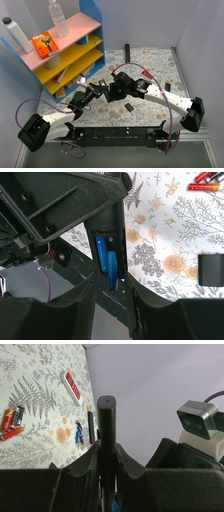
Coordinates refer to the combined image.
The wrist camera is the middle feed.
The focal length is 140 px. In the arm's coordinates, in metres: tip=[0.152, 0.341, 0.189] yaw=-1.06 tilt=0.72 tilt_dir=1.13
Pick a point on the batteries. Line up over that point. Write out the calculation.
Batteries: pixel (112, 266)
Spot straight below the gripper: (110, 275)
Error right in the picture ≈ 0.003 m
Error up in the picture ≈ 0.012 m
Picture right, in the arm's axes = (cos(yaw), sin(yaw)) = (cos(-1.06), sin(-1.06)) = (0.489, -0.872)
Picture up, in the arm's axes = (-sin(yaw), cos(yaw)) = (0.872, 0.489)
Move = error right × picture right + error up × picture up = 0.003 × (0.489, -0.872) + 0.012 × (0.872, 0.489) = (0.012, 0.003) m
Target = tip + move = (0.152, 0.341) + (0.012, 0.003) = (0.164, 0.344) m
Length of the move = √(0.012² + 0.003²) = 0.012 m
Lined up before the move (within 0.02 m)? 0.012 < 0.02, so yes
